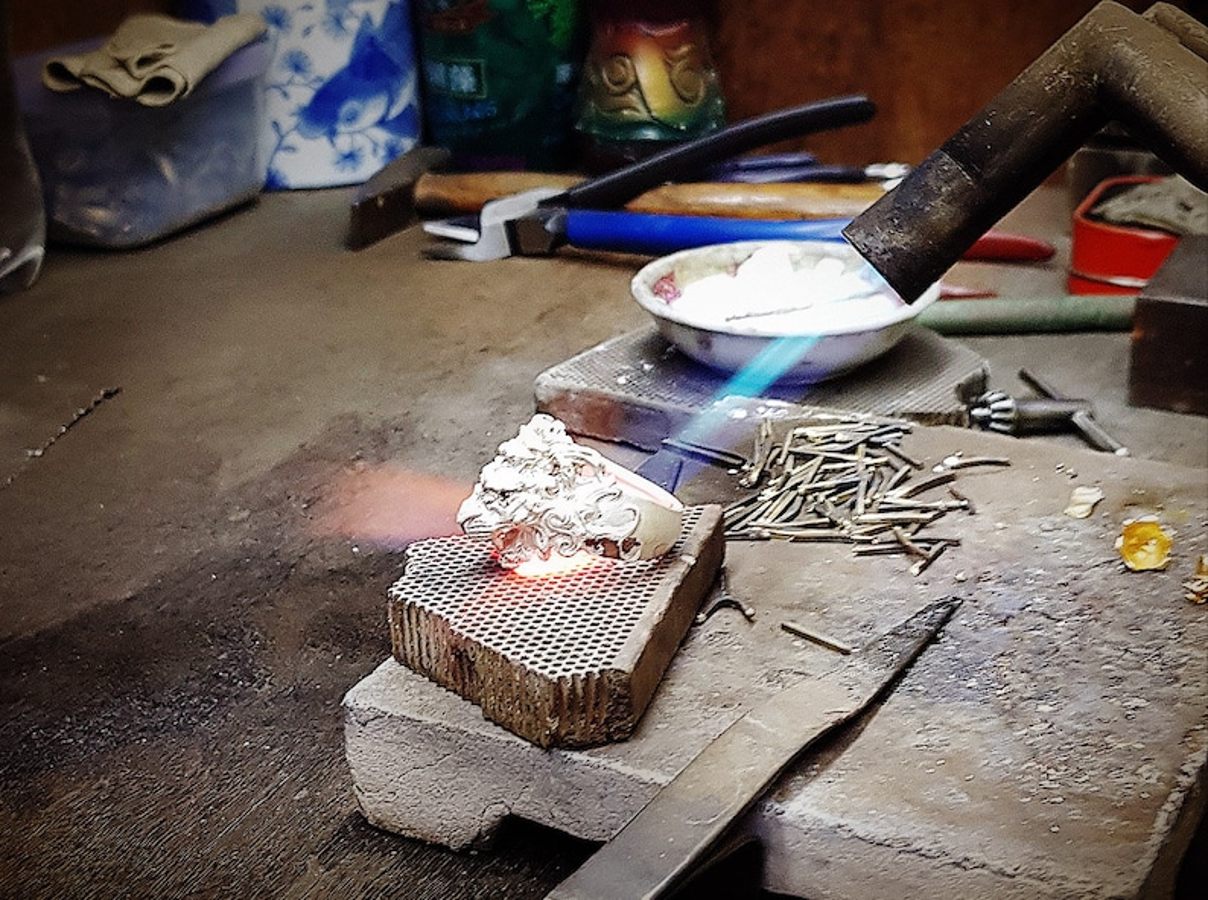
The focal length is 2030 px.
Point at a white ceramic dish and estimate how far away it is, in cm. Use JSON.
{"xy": [769, 332], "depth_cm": 53.8}
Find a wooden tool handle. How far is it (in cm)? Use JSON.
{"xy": [658, 200], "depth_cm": 71.4}
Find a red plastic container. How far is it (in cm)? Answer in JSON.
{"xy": [1114, 247], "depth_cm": 63.1}
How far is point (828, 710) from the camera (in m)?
0.408
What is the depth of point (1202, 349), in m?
0.558
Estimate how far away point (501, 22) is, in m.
0.786
